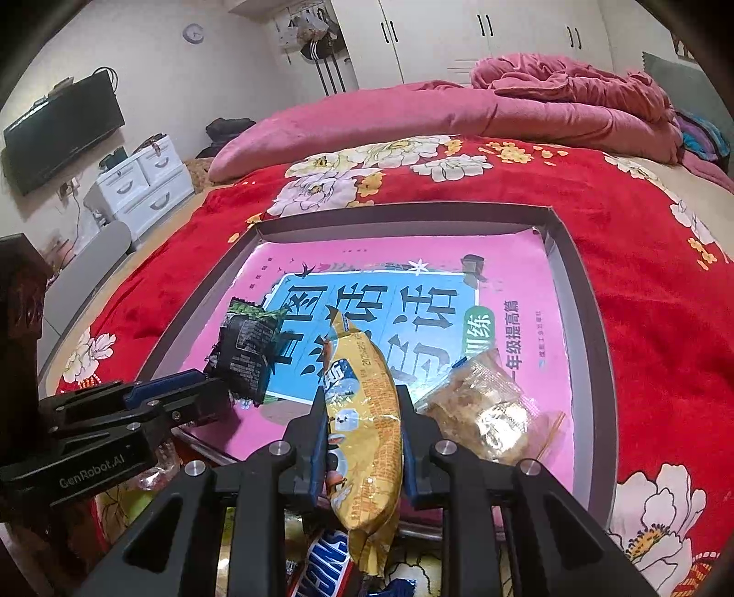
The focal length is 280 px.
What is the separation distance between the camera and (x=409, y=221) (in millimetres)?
239

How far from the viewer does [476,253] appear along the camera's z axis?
0.205 m

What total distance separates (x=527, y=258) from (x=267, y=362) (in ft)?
0.662

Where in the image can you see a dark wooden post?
(18,321)

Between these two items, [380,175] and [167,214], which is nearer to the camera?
[380,175]

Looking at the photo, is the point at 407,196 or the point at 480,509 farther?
the point at 407,196

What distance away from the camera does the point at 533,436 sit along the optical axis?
8.9 centimetres

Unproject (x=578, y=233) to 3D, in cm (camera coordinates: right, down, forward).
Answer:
(18.5, -7.6, 18.2)

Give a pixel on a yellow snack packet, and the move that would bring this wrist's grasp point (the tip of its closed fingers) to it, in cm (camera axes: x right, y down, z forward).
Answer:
(367, 413), offset (0.0, -0.4, -3.3)

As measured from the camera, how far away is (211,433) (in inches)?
6.25

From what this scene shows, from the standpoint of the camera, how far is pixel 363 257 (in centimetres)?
23.7

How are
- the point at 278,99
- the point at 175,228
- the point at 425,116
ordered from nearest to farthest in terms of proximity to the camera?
1. the point at 425,116
2. the point at 175,228
3. the point at 278,99

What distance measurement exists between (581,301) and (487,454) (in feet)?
0.369

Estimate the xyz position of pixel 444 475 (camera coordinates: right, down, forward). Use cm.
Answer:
(2.3, 4.3, 6.8)

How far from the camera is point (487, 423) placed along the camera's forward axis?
0.096m

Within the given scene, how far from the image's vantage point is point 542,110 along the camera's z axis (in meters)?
0.363

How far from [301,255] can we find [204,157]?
71.88 inches

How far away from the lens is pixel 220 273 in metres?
0.254

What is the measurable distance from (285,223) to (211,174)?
67.3 centimetres
